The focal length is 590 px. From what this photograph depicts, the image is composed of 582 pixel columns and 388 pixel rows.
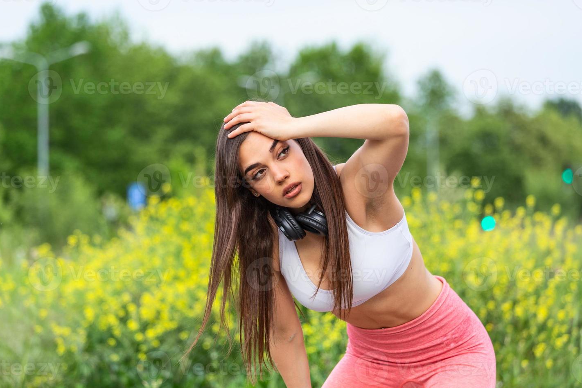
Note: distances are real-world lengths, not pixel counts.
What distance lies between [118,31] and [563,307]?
38988 millimetres

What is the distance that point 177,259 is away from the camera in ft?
17.5

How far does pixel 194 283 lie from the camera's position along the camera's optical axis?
4.78 metres

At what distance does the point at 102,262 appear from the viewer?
19.1 feet

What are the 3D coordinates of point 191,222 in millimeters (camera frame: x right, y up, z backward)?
(-949, -276, -5656)

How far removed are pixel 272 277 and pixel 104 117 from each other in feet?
101

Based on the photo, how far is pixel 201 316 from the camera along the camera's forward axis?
447 cm

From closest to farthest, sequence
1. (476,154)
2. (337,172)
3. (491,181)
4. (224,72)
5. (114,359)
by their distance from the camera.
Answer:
(337,172), (114,359), (491,181), (476,154), (224,72)

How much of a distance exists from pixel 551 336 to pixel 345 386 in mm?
2705

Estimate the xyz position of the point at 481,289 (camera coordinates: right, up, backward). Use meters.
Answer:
(1.48, -0.74, -4.57)

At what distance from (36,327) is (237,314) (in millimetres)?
2811

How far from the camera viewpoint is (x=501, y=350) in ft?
13.8

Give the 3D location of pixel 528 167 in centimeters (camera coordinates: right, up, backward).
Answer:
(1295, 144, -3219)

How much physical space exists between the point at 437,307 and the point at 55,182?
16.8m

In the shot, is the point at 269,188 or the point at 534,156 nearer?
the point at 269,188

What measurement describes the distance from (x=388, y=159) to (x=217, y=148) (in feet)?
2.04

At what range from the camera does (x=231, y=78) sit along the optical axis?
42.2 metres

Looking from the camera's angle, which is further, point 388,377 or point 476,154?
point 476,154

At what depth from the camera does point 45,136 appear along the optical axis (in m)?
21.0

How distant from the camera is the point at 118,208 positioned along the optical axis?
50.7 feet

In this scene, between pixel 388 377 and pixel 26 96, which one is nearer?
pixel 388 377

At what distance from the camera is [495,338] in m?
4.43

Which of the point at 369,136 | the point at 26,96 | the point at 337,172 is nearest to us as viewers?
the point at 369,136
